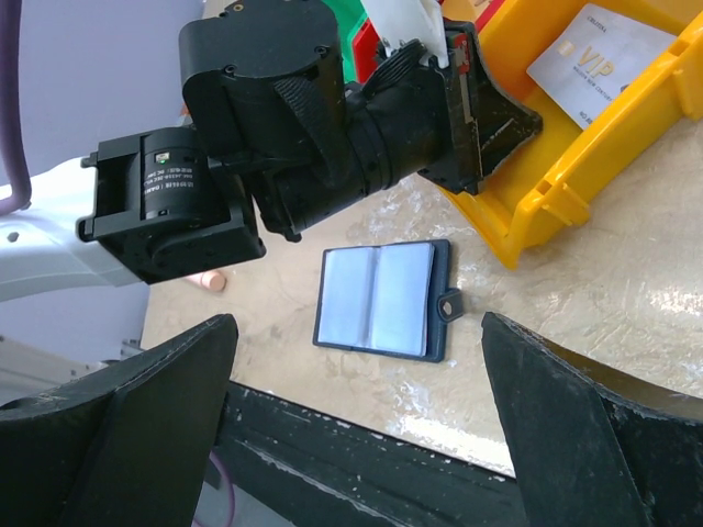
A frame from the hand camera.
Input: Quick one: depth of pixel (x=176, y=350) (mm)? A rough figure will do. Answer in JSON.
Output: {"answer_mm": 105}
Input: Which object lies further away from the lens, pixel (x=157, y=469) or pixel (x=127, y=355)? Answer in JSON.
Output: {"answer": "pixel (x=127, y=355)"}
Input: What distance separates pixel (x=374, y=90) from pixel (x=127, y=355) (mm)? A rough figure will do. Answer in JSON.
Output: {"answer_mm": 763}
Input: If I'm looking through this camera, how far away is pixel (x=374, y=90) (mm)? A rough figure will do. Answer in JSON.
Output: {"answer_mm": 240}
Input: So how far away from us is pixel (x=222, y=237) in this picture (mm)? A rough figure will do. Answer in JSON.
Output: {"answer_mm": 215}
Input: Which lies at a shorter distance from the camera: pixel (x=464, y=346) or pixel (x=669, y=175)? Answer in JSON.
Output: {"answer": "pixel (x=669, y=175)"}
